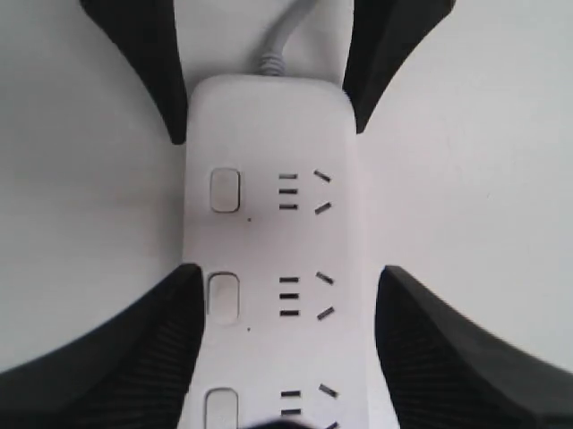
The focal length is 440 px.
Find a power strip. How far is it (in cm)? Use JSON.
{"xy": [269, 239], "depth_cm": 17.2}
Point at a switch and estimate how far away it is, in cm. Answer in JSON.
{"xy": [226, 179], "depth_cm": 17.4}
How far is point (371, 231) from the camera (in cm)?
20.7
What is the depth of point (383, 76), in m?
0.172
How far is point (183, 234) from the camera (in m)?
0.168
